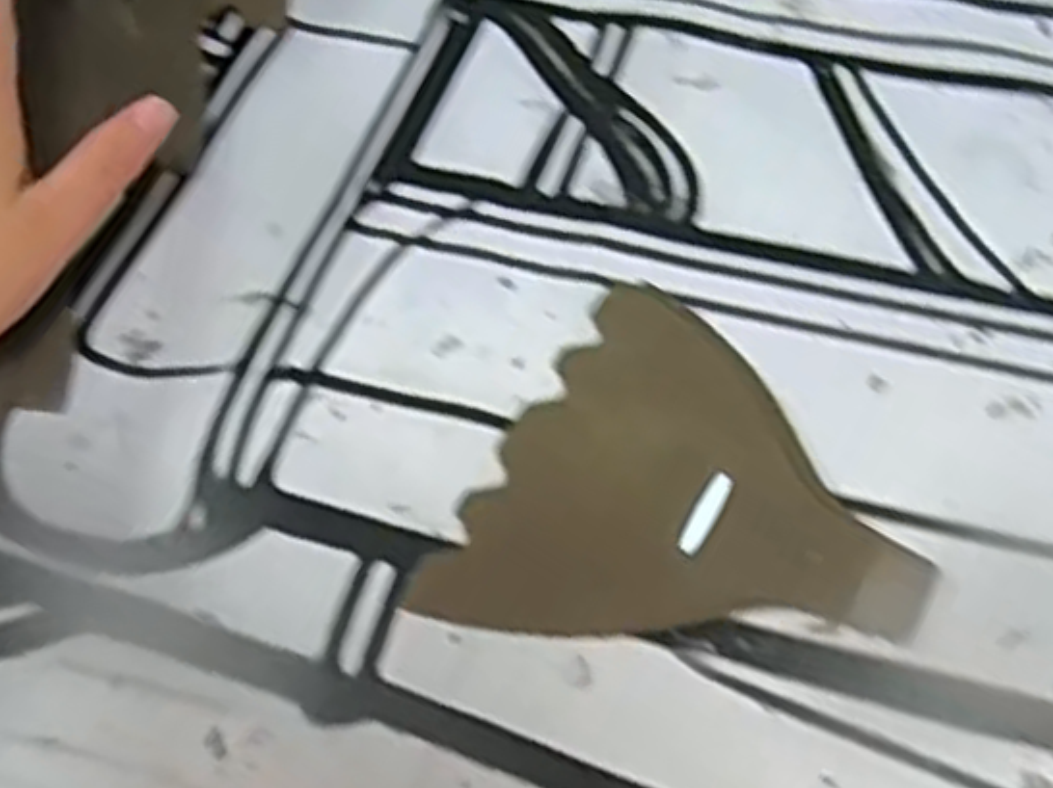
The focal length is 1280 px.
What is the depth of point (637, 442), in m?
0.416
